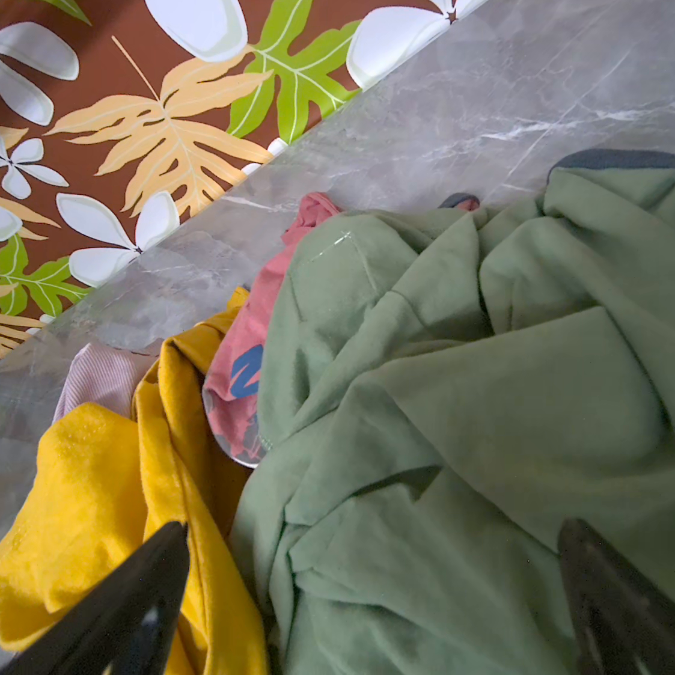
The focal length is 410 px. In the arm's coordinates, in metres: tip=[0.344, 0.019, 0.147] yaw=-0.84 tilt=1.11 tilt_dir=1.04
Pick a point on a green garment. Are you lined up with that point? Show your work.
Green garment: pixel (624, 353)
Spot straight below the gripper: (443, 553)
Offset right in the picture: about 0.067 m
Offset up in the picture: about 0.050 m
Picture right, in the arm's axes = (cos(yaw), sin(yaw)) = (cos(-0.84), sin(-0.84)) = (0.667, -0.745)
Picture up, in the arm's axes = (-sin(yaw), cos(yaw)) = (0.745, 0.667)
Move = offset right * picture right + offset up * picture up = 0.067 * (0.667, -0.745) + 0.050 * (0.745, 0.667) = (0.082, -0.017) m
Goal = tip + move = (0.344, 0.019) + (0.082, -0.017) = (0.426, 0.002) m
Length of the move = sqrt(0.082^2 + (-0.017)^2) = 0.084 m
Lined up (within 0.02 m)? 0.084 >= 0.02, so no
